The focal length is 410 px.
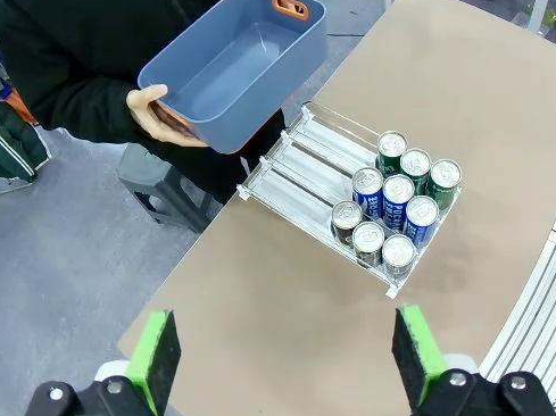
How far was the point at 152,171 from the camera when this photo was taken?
1.53 meters

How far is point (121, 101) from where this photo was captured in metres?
0.61

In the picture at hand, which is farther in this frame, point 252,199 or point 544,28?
point 544,28

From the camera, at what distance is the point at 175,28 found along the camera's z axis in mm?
655

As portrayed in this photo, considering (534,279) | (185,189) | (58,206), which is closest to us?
(534,279)

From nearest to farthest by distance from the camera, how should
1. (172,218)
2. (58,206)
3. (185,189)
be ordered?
(185,189)
(172,218)
(58,206)

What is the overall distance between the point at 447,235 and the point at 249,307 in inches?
15.77

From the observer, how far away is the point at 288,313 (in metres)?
0.75

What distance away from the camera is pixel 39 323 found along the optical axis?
186.7 cm

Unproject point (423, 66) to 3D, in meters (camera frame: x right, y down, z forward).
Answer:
(0.341, -0.330, 0.876)

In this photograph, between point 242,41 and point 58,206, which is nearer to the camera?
point 242,41

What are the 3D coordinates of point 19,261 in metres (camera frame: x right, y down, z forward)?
(-1.510, 0.332, 2.050)

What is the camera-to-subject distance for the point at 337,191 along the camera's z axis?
2.656 feet

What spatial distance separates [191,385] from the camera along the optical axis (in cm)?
73.3

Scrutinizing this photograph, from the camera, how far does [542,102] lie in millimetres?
773

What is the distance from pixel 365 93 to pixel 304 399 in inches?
25.79

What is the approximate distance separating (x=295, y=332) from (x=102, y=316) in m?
1.42

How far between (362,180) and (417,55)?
44.0cm

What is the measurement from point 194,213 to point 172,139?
1.14 meters

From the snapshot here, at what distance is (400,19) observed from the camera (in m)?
0.94

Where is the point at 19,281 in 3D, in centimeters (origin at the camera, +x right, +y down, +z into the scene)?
(-148.0, 43.7, 199.8)

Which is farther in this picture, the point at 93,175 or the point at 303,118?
the point at 93,175

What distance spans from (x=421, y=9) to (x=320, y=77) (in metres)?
1.14
